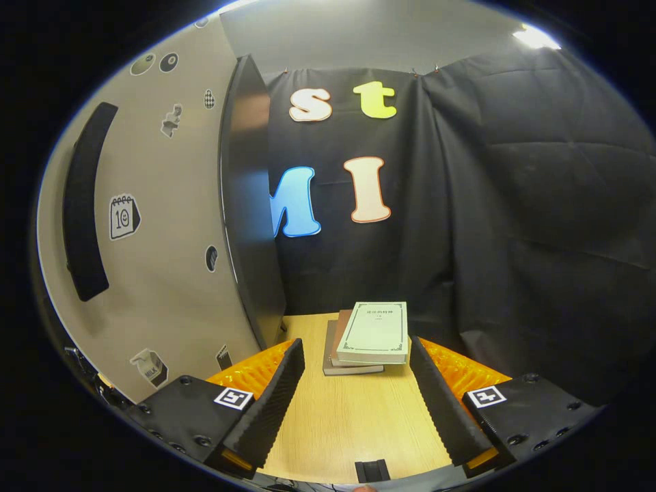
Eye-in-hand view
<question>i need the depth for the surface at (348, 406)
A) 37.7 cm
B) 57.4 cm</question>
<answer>A)</answer>
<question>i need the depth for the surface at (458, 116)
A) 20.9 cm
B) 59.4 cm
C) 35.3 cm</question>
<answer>B)</answer>
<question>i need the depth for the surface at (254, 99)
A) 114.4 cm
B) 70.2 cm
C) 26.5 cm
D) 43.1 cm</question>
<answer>D)</answer>
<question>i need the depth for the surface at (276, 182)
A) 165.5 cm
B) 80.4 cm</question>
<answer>B)</answer>
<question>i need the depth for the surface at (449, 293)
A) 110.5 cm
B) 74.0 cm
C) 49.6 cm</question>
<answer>B)</answer>
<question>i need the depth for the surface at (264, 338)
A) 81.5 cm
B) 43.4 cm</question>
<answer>B)</answer>
